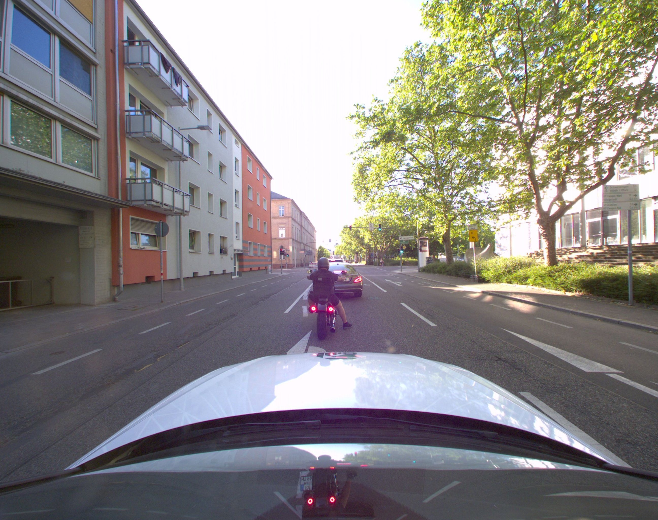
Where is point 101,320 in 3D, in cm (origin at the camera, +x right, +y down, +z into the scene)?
(-656, 174, 696)

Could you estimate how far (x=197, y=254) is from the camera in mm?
14981

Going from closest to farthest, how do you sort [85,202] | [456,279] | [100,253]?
[85,202]
[100,253]
[456,279]

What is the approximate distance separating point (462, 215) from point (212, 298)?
1977 cm

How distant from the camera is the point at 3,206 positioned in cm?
688

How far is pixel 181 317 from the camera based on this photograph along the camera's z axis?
737 centimetres

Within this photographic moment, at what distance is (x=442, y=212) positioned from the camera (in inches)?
741

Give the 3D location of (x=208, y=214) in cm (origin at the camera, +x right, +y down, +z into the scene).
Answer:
(-834, -287, 1635)

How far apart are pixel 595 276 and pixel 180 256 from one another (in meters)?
17.9

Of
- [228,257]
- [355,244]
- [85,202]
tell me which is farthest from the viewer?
[355,244]

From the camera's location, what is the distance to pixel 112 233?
951 cm

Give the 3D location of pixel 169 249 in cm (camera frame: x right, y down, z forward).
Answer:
(-836, -46, 1253)

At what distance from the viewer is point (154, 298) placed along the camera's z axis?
10.6m

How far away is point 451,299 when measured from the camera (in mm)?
9276

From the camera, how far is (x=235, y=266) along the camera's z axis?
70.8ft

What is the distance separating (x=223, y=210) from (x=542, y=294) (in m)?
19.9

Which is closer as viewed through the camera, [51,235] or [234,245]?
[51,235]

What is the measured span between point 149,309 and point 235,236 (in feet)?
41.6

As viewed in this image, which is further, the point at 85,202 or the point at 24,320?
the point at 85,202

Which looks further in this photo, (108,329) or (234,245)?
(234,245)

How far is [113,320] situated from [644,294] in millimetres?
15318

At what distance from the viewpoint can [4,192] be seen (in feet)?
21.3

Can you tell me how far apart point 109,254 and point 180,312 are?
4.32 meters
